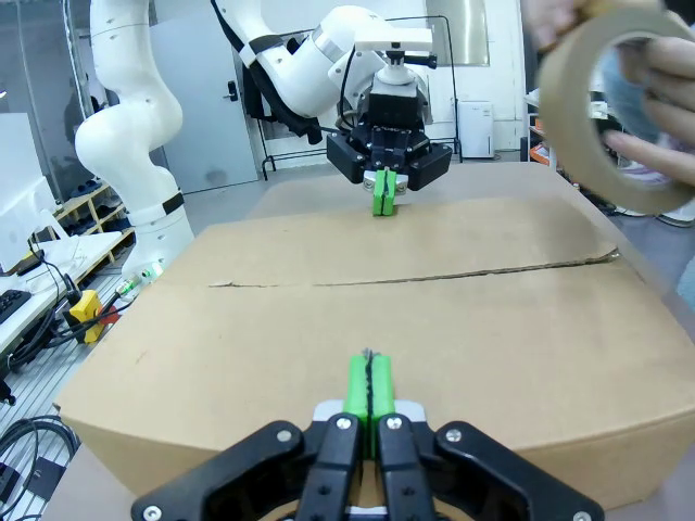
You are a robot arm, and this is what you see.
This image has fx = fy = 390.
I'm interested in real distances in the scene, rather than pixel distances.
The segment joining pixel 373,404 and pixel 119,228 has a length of 3.4 meters.
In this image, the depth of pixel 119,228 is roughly 2.9 meters.
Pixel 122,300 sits 0.7 meters from the camera.
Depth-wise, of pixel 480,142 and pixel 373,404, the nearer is pixel 373,404.
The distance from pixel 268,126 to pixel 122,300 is 3.6 meters.
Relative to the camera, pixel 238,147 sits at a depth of 3.8 meters.
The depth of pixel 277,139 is 4.0 meters.
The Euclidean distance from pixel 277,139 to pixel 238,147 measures 0.4 meters.
